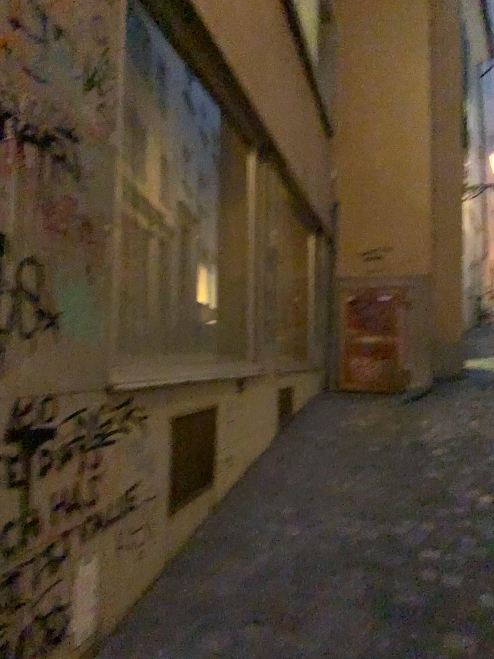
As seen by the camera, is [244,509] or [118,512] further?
[244,509]

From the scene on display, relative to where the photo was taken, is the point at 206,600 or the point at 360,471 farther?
the point at 360,471

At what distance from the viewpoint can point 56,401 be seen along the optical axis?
61.9 inches

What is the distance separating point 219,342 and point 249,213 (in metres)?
1.03

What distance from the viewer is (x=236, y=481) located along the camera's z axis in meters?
3.37

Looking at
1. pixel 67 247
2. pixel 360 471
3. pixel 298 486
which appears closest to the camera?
pixel 67 247

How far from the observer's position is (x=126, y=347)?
220 centimetres

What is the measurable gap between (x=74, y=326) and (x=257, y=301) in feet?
8.13

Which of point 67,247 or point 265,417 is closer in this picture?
point 67,247

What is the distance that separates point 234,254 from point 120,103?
6.36 ft

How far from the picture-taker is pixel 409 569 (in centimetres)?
224

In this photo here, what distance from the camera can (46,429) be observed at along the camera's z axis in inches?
60.1

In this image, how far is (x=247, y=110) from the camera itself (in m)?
3.54

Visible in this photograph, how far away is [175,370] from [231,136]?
198 cm

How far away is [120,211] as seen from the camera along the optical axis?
7.76 ft

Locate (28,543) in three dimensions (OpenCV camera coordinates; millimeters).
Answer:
(-570, 578, 1437)

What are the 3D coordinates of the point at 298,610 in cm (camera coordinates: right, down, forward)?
(19, 103, 197)

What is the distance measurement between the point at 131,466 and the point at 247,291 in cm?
210

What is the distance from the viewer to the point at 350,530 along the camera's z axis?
2604mm

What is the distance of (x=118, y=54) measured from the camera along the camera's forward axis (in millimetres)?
1812

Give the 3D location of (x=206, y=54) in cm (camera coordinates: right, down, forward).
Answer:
(-21, -141, 288)

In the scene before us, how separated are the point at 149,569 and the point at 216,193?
2.32m

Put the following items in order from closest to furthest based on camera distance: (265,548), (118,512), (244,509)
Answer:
(118,512) < (265,548) < (244,509)
